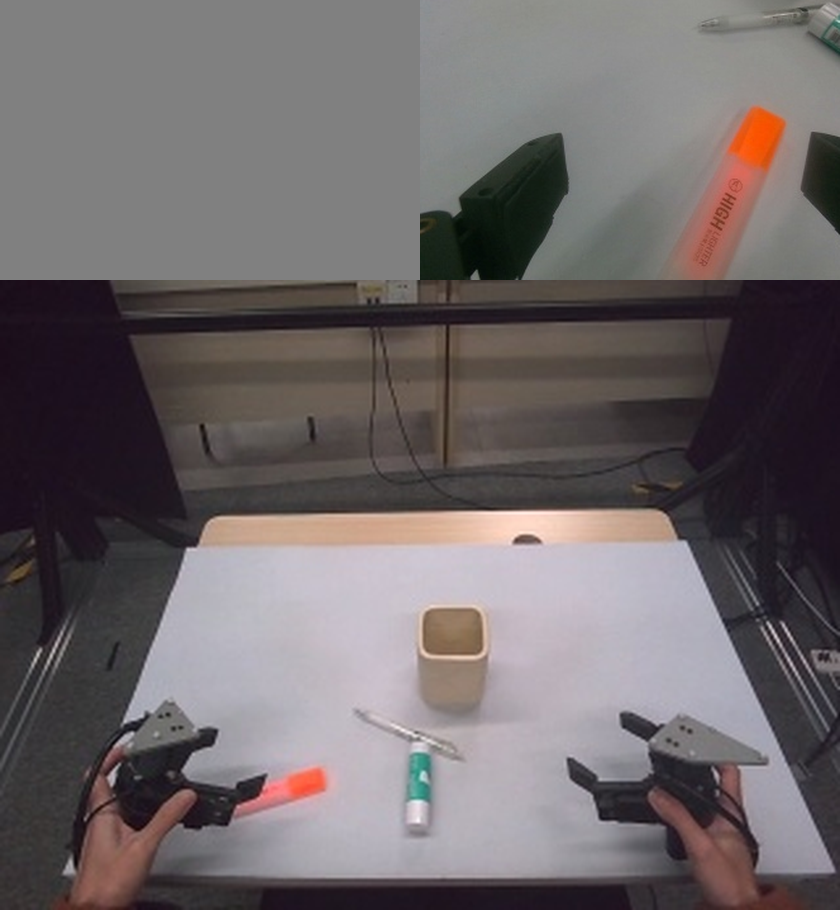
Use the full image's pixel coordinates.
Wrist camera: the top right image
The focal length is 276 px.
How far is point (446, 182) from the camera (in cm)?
14.8
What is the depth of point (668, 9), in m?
0.236
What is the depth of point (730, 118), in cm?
18.2
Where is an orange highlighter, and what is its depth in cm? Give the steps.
Pixel: (725, 204)
Edges: (707, 189), (752, 209)
Size in the image = sqrt((752 - 707)^2 + (209 - 189)^2) = 49 px
Real size: about 2.7 cm
Depth = focal length * real size / size in the image = 276 * 2.7 / 49 = 15.2 cm
